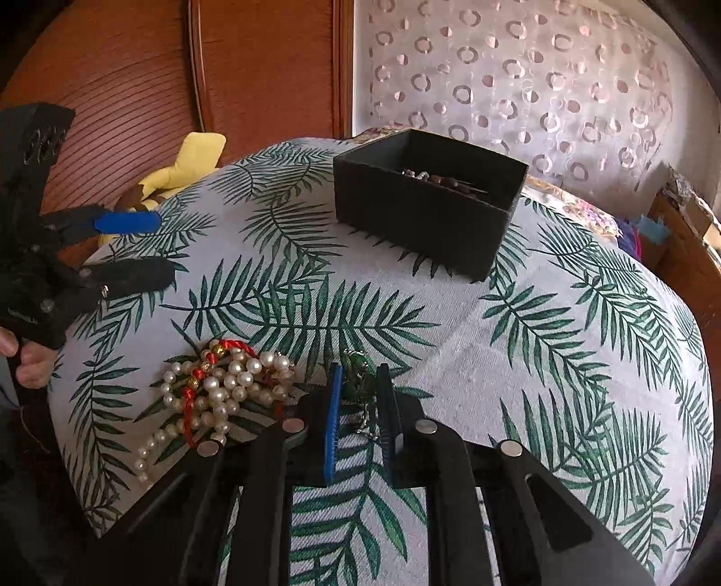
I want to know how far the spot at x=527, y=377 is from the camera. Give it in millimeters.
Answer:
The spot at x=527, y=377 sits about 130 mm away.
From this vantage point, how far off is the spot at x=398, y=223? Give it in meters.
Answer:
0.184 m, roughly.
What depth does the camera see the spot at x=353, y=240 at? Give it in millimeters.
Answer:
Maybe 204 mm.
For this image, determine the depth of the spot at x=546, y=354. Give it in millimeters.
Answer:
Depth: 136 mm.
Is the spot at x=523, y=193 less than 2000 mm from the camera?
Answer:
yes
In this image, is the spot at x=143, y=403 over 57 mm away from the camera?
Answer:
yes
